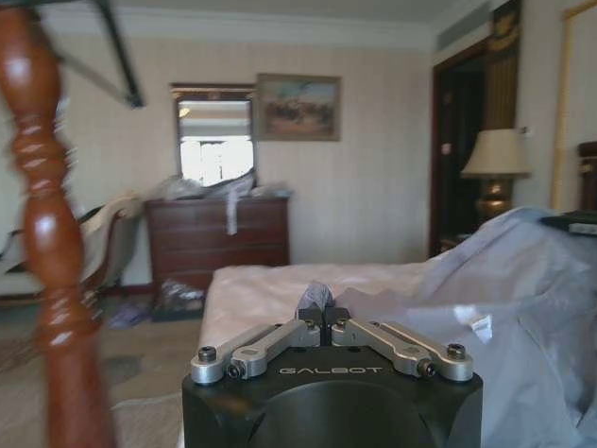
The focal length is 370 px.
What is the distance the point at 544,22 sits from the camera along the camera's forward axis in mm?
2442

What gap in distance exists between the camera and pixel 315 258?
3803 millimetres

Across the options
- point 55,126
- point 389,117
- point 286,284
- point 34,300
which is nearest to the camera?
point 55,126

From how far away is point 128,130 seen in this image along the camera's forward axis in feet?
10.974

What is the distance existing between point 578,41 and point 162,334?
3224 mm

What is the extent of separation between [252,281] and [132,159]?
2425 millimetres

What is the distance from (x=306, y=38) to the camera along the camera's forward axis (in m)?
3.549

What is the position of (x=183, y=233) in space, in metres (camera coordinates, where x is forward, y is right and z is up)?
(3.063, -0.944, -0.082)

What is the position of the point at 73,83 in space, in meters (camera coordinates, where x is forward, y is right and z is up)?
(3.219, -1.953, 1.217)

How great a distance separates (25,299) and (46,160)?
276.2cm

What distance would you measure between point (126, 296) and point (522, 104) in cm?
365.8

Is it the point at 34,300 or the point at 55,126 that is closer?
the point at 55,126

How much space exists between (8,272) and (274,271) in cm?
228.6

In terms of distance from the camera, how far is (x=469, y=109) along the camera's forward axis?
366.6 cm

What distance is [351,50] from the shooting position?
364.6cm

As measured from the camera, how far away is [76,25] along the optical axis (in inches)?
124.81

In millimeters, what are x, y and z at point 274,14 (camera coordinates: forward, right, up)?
(3411, -220, 1915)

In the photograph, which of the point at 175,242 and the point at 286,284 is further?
the point at 175,242

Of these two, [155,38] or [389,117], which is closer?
[155,38]

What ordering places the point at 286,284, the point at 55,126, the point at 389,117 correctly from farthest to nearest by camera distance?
the point at 389,117, the point at 286,284, the point at 55,126

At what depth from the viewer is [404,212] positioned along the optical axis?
3.944 meters

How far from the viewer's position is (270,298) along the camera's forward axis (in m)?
1.295

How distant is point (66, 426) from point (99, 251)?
2450mm
